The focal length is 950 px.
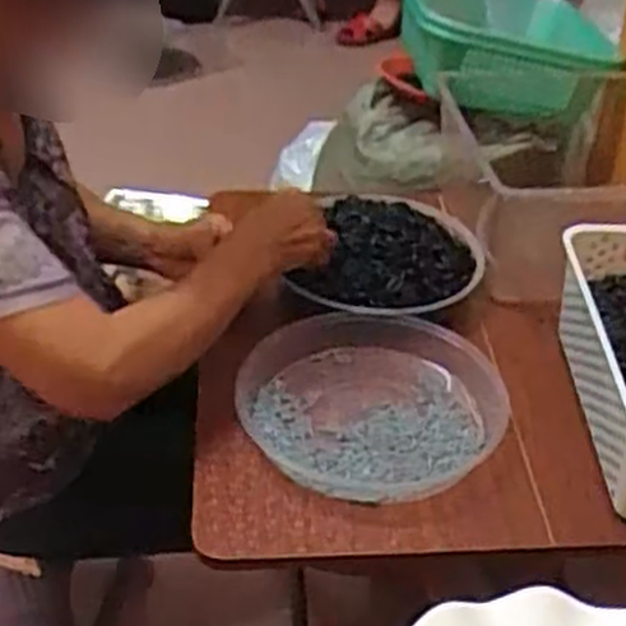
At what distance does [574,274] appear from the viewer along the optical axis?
0.917 metres

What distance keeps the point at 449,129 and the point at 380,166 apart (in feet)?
0.387

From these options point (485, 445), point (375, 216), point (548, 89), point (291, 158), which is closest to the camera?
point (485, 445)

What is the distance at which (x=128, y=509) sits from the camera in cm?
95.0

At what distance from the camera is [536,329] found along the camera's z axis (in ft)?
3.271

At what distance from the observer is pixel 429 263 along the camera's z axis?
98.8 cm

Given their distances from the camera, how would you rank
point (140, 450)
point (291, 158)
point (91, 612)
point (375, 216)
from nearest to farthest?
point (140, 450)
point (375, 216)
point (91, 612)
point (291, 158)

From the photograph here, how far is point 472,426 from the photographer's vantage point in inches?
33.83

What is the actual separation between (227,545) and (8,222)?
0.299m

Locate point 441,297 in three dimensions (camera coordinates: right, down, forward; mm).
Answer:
(130, -15, 957)

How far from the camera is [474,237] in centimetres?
104.4

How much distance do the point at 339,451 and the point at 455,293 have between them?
22.6cm

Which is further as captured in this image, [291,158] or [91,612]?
[291,158]

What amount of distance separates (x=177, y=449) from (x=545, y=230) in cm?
45.3

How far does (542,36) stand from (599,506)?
1.017m

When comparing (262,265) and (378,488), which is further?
(262,265)

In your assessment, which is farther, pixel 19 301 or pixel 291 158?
pixel 291 158

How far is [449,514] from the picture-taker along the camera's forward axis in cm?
75.9

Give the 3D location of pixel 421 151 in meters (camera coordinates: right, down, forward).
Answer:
(0.165, -0.243, 1.464)

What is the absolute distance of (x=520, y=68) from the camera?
4.597 ft

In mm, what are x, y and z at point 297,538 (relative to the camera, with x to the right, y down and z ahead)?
(-12, 178, 743)

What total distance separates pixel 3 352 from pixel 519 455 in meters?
0.440

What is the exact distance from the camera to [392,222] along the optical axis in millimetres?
1034
